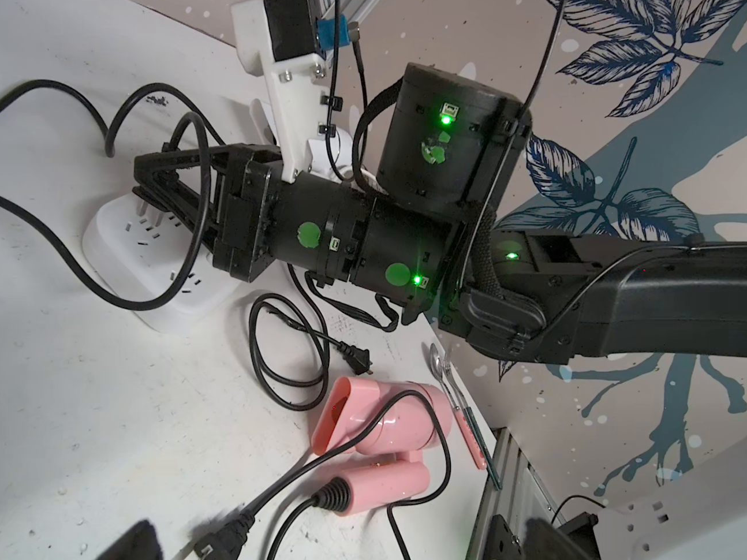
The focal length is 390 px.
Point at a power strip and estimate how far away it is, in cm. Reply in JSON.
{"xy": [134, 239], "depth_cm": 26.8}
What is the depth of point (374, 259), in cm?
23.7
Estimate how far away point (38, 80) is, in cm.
29.9
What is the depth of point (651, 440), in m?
0.593
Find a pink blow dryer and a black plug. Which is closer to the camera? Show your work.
Pink blow dryer: pixel (388, 481), depth ≈ 35.0 cm
Black plug: pixel (219, 547), depth ≈ 23.2 cm
Comparison: 23.2 < 35.0
Answer: black plug
